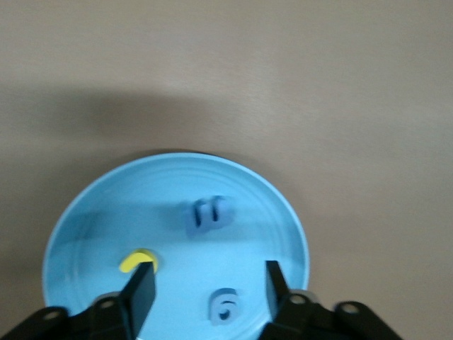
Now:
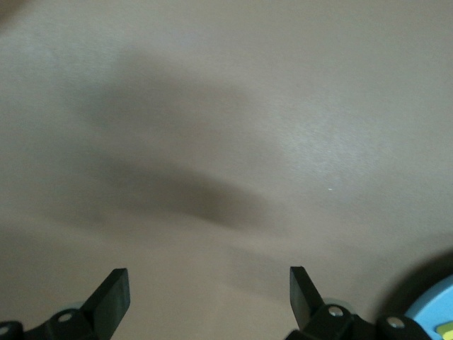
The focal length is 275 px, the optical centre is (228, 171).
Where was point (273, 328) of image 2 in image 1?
out of view
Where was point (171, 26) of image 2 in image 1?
out of view
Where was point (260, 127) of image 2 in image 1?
out of view
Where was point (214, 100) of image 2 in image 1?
out of view
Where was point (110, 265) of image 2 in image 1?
out of view
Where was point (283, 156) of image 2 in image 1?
out of view
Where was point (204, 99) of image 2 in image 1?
out of view
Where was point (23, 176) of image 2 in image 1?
out of view
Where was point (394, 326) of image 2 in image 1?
on the gripper
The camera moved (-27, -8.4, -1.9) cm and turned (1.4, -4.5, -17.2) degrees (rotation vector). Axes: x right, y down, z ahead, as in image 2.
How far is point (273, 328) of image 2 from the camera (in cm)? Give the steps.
Match in image 1: out of view, so can't triangulate
Estimated depth ≈ 24.6 cm
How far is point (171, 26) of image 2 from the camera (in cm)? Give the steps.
Match in image 1: out of view, so can't triangulate
Estimated depth ≈ 19.9 cm
